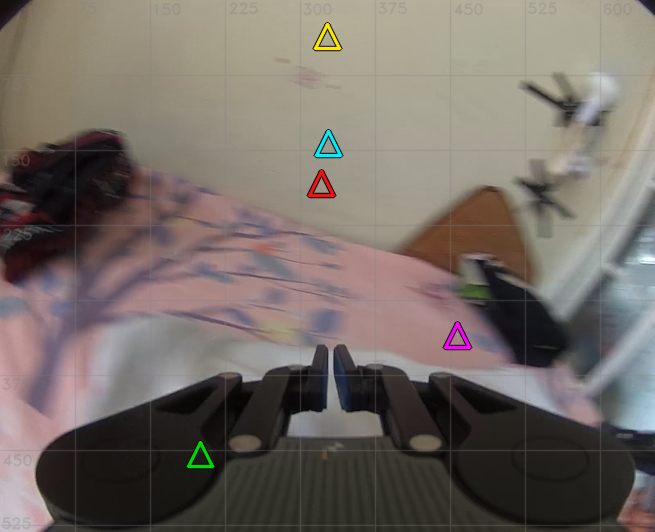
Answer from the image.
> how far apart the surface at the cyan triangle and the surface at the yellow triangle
164 mm
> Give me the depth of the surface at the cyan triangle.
413 mm
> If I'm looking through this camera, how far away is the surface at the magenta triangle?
402 mm
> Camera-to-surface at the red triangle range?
449 mm
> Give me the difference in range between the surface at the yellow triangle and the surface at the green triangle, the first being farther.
257 mm
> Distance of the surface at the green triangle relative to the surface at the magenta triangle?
406 mm
